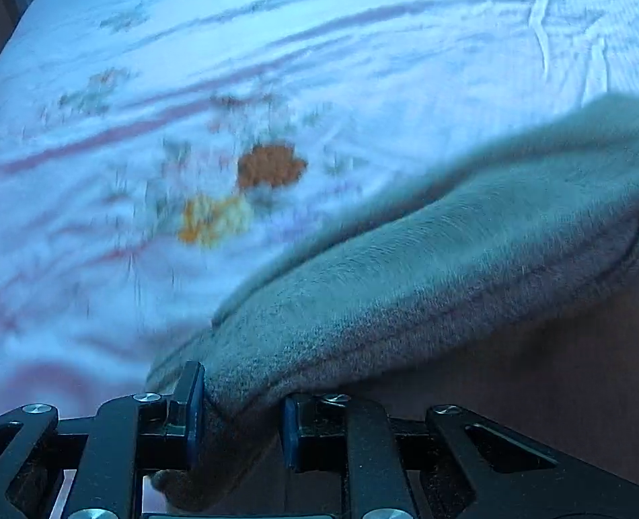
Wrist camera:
80 millimeters — is the spot at pixel 312,402 closer than that to the camera?
=> nope
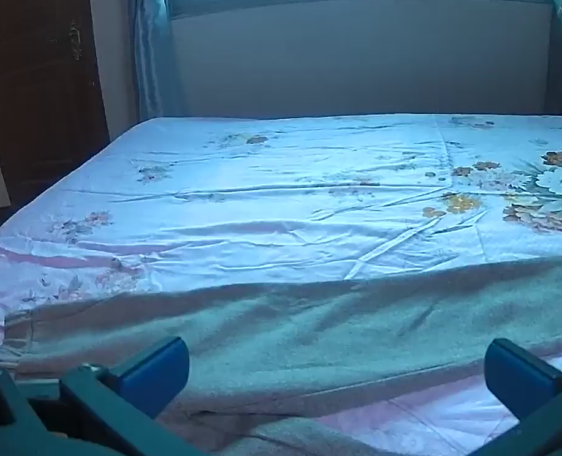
1000 millimeters — is the spot at pixel 97,59 closer than that to the camera?
=> nope
